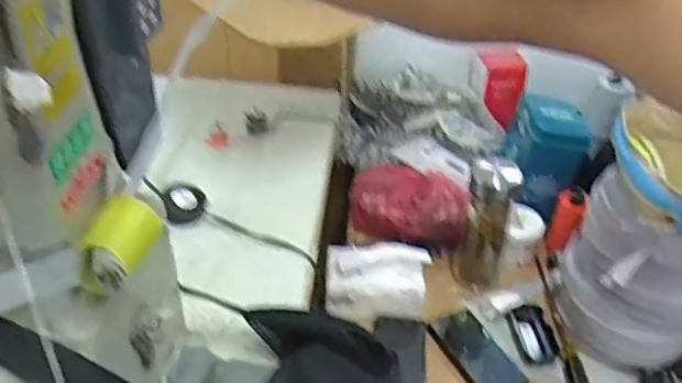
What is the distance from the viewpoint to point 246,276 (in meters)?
0.701

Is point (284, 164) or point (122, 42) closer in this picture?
point (122, 42)

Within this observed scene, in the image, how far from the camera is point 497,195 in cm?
97.5

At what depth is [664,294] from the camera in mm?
873

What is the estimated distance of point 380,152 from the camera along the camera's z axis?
1.281 metres

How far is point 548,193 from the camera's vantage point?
1120mm

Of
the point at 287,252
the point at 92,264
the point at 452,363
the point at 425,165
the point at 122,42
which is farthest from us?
the point at 425,165

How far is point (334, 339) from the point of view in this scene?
599mm

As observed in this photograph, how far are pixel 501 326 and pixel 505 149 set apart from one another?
35.7cm

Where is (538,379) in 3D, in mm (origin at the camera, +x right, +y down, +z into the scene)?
(276, 262, 939)

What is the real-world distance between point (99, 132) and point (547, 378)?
0.734 meters

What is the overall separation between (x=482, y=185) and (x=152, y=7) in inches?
24.15

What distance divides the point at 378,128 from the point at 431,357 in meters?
0.511

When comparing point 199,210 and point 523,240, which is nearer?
point 199,210

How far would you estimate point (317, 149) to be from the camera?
952 millimetres

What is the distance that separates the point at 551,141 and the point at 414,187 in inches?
9.19

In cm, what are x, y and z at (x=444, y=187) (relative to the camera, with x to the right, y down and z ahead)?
(17.5, -0.6, 113.2)

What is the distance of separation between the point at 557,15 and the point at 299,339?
1.327ft

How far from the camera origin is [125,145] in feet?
1.591

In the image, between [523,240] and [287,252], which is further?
[523,240]

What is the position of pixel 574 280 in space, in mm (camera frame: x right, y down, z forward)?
(329, 125, 945)

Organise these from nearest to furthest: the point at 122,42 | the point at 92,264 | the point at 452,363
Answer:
1. the point at 92,264
2. the point at 122,42
3. the point at 452,363

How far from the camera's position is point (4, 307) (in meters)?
0.400
